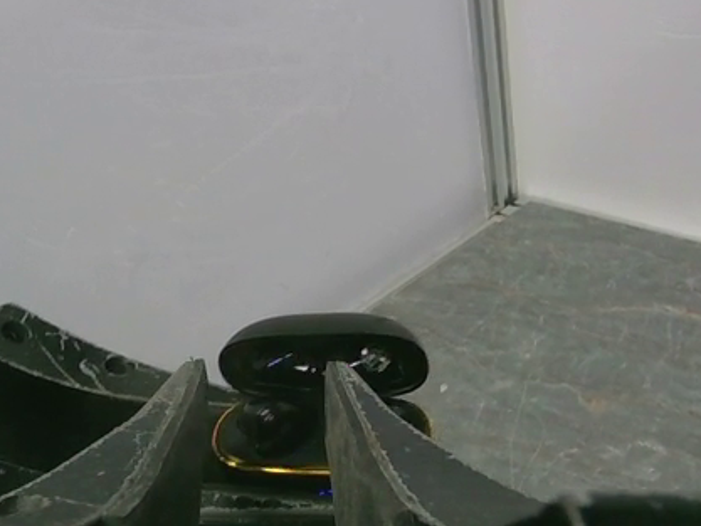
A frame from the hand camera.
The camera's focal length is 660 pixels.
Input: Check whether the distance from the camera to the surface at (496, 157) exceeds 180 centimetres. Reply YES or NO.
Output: NO
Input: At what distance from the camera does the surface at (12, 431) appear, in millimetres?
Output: 175 millimetres
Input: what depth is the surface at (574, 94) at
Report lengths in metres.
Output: 0.794 metres
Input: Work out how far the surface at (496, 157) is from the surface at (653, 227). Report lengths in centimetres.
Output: 21.6 centimetres
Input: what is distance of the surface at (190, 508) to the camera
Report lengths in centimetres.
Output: 11.7 centimetres
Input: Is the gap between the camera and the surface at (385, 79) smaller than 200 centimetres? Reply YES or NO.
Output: YES
